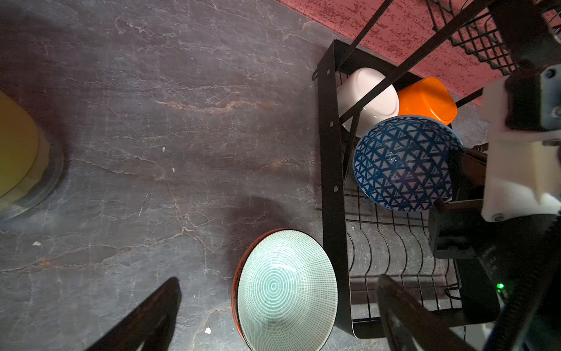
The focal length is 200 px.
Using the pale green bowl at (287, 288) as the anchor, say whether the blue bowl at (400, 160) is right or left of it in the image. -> right
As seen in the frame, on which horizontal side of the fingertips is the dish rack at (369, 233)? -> right
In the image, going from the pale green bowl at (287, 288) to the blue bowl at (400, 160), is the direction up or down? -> up
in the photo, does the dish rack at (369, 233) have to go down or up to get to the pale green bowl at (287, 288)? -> down
